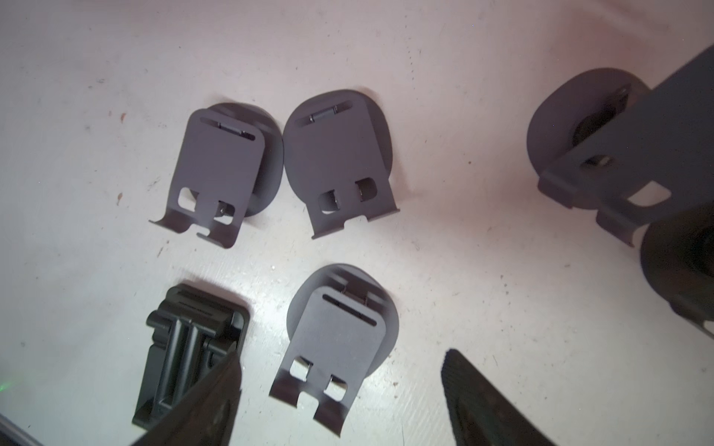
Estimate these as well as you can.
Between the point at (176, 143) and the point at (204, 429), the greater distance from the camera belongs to the point at (176, 143).
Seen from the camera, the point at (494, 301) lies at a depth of 18.3cm.
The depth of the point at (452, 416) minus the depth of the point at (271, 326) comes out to -11.5cm.
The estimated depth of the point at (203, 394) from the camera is 7.3cm.
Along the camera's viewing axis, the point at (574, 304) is 17.7cm out.
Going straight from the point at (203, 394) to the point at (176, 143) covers 19.9cm.
